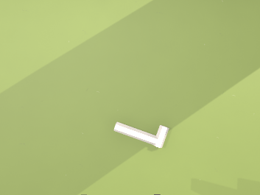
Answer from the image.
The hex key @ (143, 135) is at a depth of 8 in.
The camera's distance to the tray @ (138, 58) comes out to 8 in.
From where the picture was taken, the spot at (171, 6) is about 8 in away.
